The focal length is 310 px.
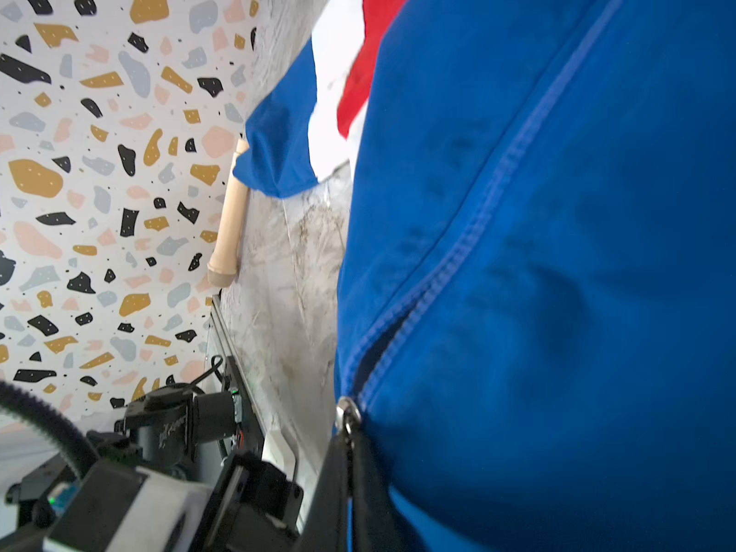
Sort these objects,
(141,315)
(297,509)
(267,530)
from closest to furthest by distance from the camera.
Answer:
(267,530), (297,509), (141,315)

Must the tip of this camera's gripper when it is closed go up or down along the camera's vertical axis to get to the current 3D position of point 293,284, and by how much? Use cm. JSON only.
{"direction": "up", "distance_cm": 4.1}

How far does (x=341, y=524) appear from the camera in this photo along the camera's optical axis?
0.203 ft

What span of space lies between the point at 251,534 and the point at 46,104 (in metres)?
0.657

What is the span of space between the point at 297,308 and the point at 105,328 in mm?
535

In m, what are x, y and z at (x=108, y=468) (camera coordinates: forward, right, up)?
(0.129, -0.113, -0.079)

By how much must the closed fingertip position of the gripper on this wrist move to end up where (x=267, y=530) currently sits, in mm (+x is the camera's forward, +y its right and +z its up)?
(80, -51, -86)

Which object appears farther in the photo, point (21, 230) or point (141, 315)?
point (141, 315)

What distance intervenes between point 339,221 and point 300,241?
0.261 ft

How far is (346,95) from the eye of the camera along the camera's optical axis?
9.83 inches

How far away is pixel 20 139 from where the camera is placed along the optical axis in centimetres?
45.4

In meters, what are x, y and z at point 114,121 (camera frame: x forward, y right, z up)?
(0.508, -0.440, 0.250)

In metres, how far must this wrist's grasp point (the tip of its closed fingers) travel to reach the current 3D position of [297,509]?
0.178

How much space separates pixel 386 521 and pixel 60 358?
805 millimetres

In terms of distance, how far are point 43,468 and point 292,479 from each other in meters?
0.213

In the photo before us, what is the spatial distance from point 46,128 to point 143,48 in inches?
7.79

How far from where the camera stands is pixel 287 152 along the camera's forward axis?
0.321 metres

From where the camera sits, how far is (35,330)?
0.540 m

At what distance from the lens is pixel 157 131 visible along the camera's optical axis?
1.785 ft

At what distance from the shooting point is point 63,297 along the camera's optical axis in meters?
0.548

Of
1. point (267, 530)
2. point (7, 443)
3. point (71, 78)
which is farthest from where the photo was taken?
point (71, 78)

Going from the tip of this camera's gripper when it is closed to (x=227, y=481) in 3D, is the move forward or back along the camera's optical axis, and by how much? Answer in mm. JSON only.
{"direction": "forward", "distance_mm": 103}

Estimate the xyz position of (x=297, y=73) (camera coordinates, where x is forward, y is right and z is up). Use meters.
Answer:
(0.319, -0.074, 0.199)

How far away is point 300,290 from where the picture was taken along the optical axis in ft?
1.094

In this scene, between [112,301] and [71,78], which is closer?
[71,78]

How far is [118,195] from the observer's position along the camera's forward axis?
0.543 metres
